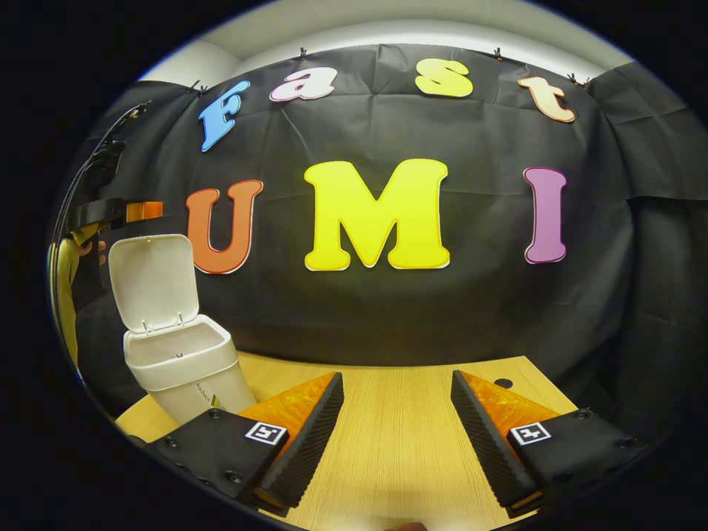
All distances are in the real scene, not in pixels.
Distance (the spot at (346, 351), the spot at (484, 147)) ... 803 millimeters
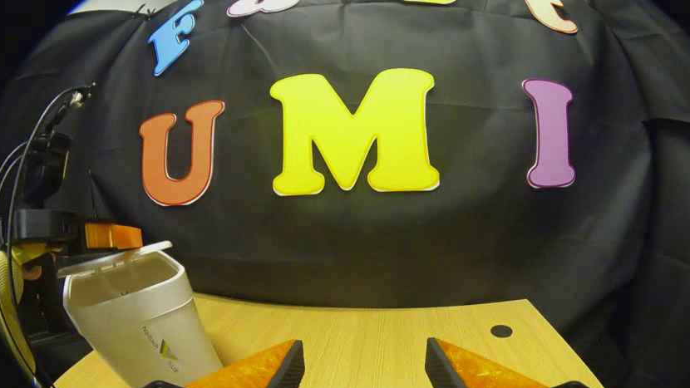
Distance (the spot at (576, 117), the spot at (391, 375)) ... 843 millimeters
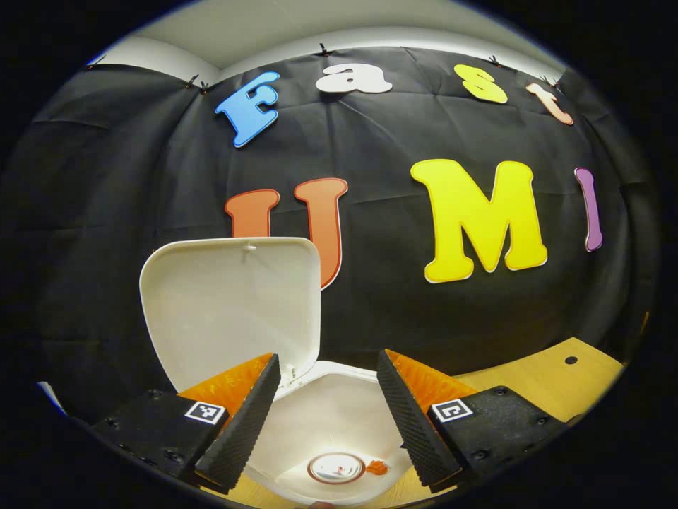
Distance (the spot at (281, 261), the spot at (384, 250)) ... 278 millimeters
